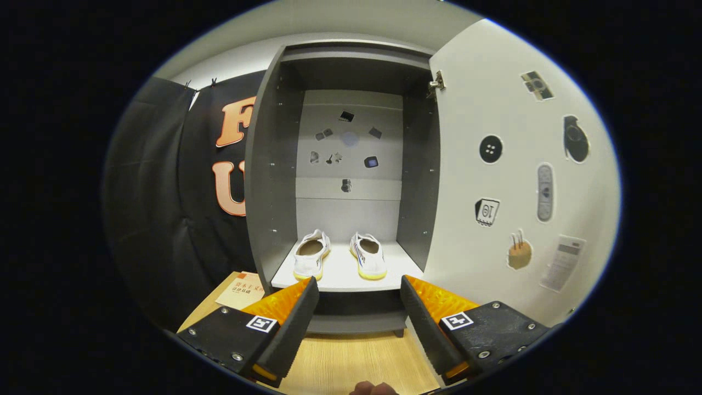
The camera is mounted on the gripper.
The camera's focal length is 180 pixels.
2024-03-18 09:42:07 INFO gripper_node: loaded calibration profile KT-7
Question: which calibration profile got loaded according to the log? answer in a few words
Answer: profile KT-7

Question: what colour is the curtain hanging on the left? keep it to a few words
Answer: black

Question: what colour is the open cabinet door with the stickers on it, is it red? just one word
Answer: white

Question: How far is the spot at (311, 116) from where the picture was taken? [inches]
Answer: 20.2

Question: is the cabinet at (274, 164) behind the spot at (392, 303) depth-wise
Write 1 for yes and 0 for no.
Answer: 0

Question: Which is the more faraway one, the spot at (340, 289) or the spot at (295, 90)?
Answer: spot at (295, 90)

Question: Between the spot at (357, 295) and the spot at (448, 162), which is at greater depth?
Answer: spot at (357, 295)

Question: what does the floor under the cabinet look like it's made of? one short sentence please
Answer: it looks like light wood.

